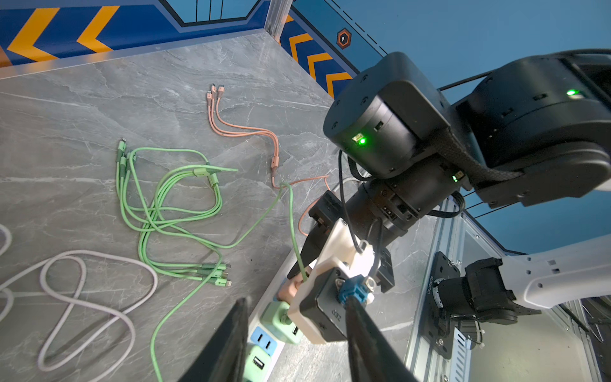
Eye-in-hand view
- Between the surface at x=121, y=193 and the pink plug located at x=287, y=290, how far is it? A rough figure will do. Don't use digits.
- Twenty-five centimetres
- Say the depth of the pink plug located at x=287, y=290. A rough figure will do. Don't use digits.
- Twenty-four centimetres
- How far do you reckon the surface at x=45, y=68 is from the surface at x=338, y=236? A rough figure will do. Don't use digits.
- Forty-nine centimetres
- What is the distance between the camera and the surface at x=281, y=167? A rough figure will do. Don't use digits.
- Forty-three centimetres
- Is the surface at x=338, y=236 or is the surface at x=389, y=152 the farther one from the camera?
- The surface at x=338, y=236
